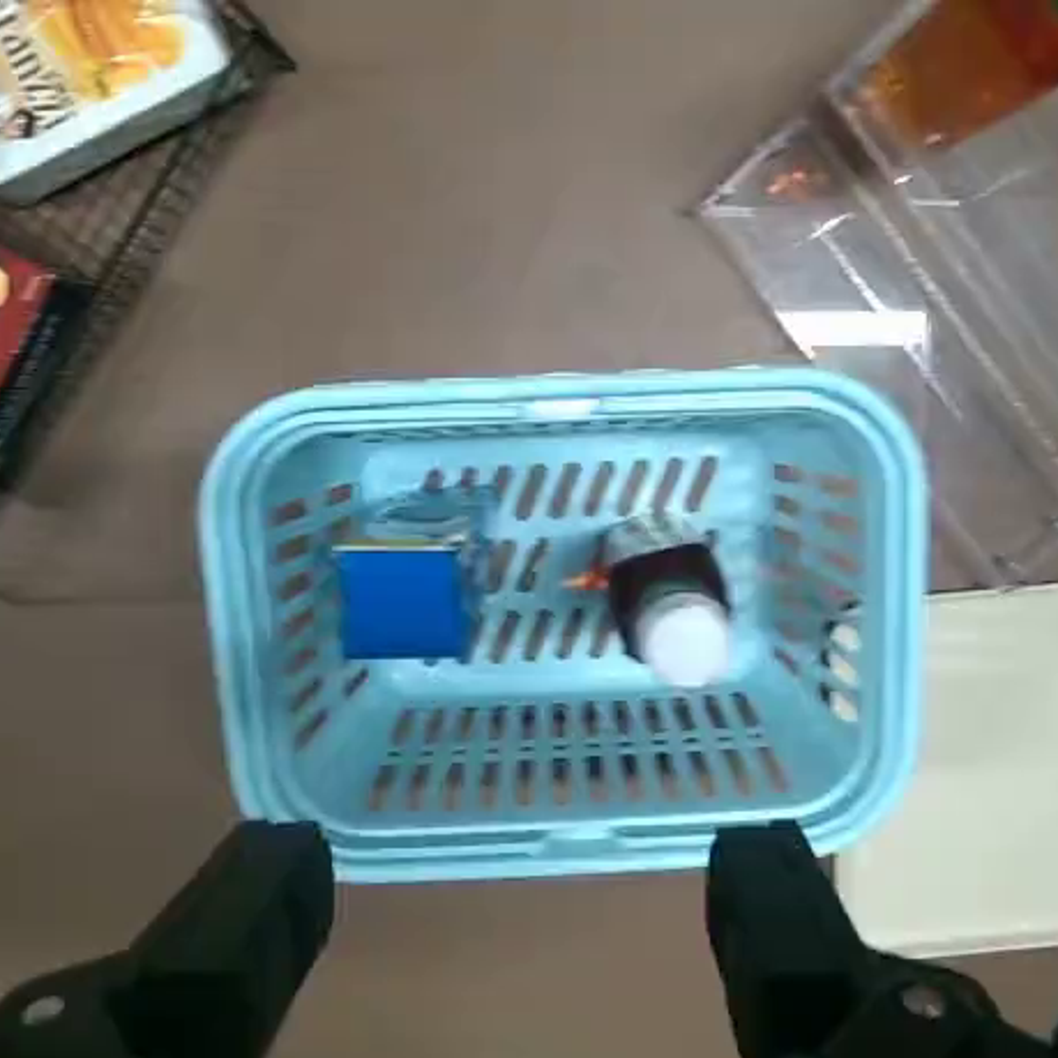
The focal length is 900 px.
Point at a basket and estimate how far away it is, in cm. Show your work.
Location: (572, 860)
Edges: (210, 639), (924, 611)
Size in pixels = √((924 - 210)² + (639 - 611)²) = 715 px
Physical size ≈ 32.3 cm
Distance = focal length · physical size / size in pixels = 900 · 32.3 / 715 = 40.7 cm
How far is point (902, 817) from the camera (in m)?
0.62
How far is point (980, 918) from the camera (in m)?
0.63
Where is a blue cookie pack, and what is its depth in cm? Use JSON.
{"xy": [404, 600], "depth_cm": 40.2}
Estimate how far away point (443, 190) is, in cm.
53.7
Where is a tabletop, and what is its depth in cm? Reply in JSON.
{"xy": [505, 980], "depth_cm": 63.7}
